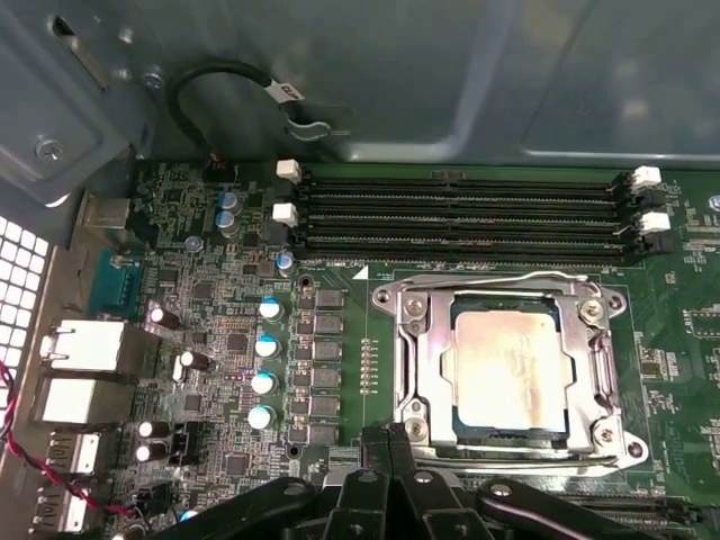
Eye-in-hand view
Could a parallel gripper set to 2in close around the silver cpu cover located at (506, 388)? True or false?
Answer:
false
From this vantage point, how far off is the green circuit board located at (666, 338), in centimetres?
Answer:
17.6cm
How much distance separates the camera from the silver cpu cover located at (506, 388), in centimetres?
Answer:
16.3cm
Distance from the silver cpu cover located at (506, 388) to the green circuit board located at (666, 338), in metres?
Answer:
0.071m
